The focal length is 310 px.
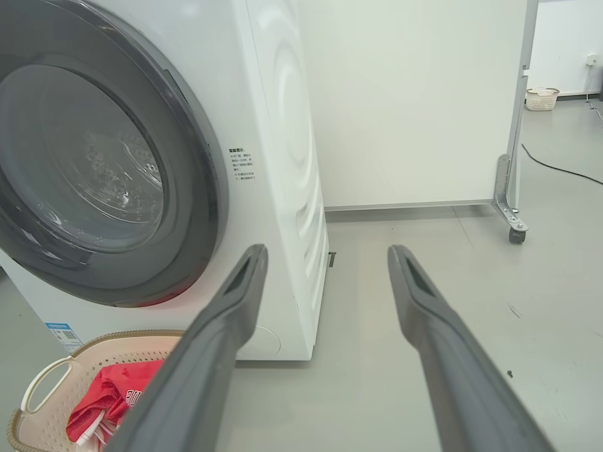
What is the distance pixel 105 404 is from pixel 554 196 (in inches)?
56.80

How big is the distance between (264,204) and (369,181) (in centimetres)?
66.6

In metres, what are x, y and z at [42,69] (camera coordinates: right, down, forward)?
(-0.315, -0.190, 0.387)

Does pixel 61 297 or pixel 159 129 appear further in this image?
pixel 61 297

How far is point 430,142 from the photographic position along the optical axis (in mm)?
958

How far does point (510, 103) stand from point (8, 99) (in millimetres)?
1101

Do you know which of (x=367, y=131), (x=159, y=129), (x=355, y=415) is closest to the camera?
(x=159, y=129)

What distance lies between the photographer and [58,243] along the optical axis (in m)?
0.48

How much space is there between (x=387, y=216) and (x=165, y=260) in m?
0.88

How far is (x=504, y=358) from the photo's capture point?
0.55m

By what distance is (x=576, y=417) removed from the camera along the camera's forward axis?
43.1 centimetres

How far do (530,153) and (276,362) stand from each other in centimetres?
161.7

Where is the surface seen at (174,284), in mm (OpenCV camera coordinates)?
(-195, 90, 472)

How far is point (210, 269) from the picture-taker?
51.6 centimetres

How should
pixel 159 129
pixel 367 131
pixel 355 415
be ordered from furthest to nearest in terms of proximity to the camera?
pixel 367 131
pixel 355 415
pixel 159 129

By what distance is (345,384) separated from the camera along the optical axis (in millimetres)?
562

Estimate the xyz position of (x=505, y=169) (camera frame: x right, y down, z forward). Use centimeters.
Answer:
(63.8, -18.0, 95.2)

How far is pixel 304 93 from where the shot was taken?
729mm

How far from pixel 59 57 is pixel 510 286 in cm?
92.7

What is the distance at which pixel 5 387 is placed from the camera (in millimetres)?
685

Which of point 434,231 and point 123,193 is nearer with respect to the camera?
point 123,193

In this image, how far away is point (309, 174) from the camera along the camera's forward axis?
0.74m

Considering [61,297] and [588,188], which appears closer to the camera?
[61,297]
